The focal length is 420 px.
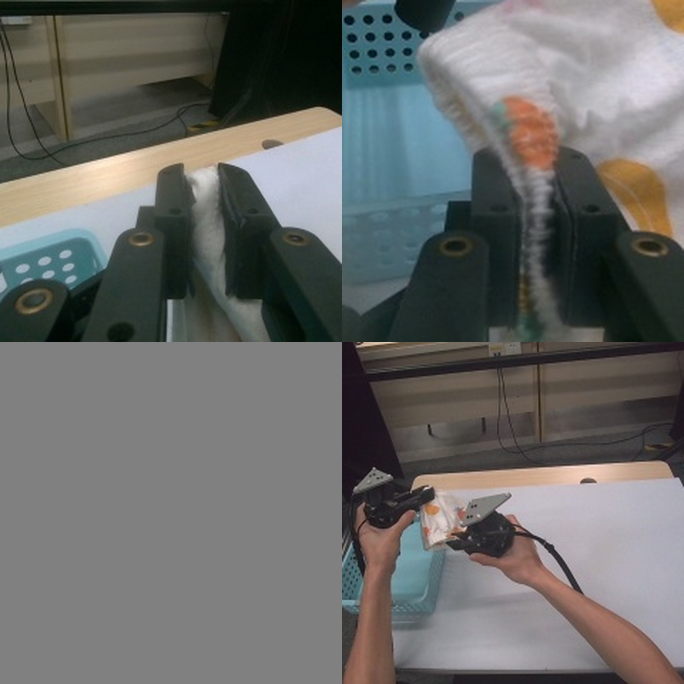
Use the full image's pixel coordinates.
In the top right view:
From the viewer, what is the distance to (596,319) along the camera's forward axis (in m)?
0.081

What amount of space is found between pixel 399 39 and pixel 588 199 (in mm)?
312

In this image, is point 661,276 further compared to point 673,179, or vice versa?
point 673,179

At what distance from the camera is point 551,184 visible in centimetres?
9.1

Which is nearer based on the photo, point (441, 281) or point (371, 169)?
point (441, 281)

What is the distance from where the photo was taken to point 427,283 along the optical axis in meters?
0.062

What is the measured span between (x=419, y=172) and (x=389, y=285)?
0.092 m

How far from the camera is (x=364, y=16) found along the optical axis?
32.7cm

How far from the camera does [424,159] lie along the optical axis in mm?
326

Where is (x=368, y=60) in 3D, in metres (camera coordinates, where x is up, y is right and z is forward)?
(0.095, -0.125, 0.352)

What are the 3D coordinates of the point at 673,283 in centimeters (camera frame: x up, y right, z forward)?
(-1.6, 2.3, 6.3)

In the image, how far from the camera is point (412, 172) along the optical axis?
0.316 meters

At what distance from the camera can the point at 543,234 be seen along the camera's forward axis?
0.087 metres

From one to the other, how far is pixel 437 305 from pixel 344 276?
0.689 ft

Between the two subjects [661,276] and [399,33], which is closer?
[661,276]

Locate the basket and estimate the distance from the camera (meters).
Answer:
(370, 134), 0.336 meters

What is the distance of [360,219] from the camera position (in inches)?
7.76

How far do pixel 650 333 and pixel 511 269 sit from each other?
2.8 centimetres
